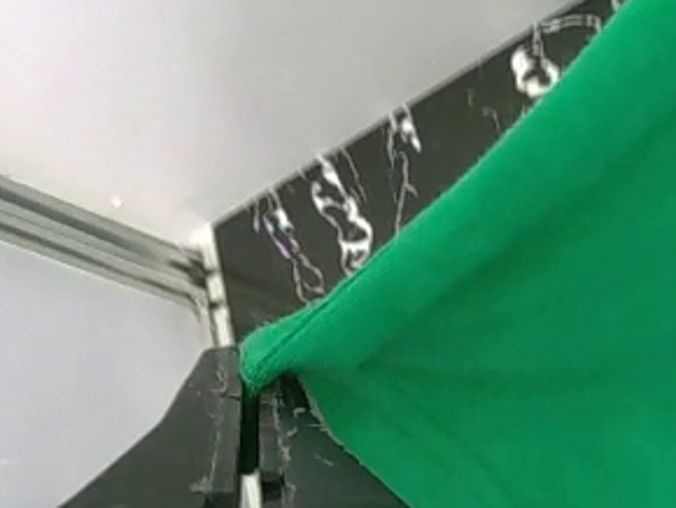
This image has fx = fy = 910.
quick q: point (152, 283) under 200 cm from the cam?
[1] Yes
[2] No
[1]
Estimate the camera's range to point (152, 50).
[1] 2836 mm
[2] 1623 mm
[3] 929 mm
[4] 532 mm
[4]
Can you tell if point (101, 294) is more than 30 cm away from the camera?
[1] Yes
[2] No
[1]
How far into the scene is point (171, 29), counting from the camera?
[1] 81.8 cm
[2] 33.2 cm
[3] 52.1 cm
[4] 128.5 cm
[3]
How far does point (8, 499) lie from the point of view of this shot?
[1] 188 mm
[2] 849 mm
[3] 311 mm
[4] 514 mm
[4]
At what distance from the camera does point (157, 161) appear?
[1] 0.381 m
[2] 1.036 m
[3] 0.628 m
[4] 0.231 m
[3]
